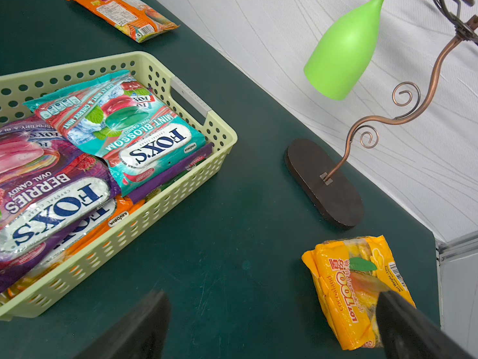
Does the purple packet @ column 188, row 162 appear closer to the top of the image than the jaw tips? yes
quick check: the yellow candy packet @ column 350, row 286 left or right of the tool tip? right
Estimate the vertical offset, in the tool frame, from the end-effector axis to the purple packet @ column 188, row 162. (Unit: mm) 41 down
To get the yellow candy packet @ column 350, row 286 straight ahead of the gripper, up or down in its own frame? down
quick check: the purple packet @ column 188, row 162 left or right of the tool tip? left
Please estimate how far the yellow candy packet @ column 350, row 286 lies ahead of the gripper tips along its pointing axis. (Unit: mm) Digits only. 169
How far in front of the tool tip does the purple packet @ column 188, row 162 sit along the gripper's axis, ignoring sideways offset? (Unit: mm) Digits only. 249
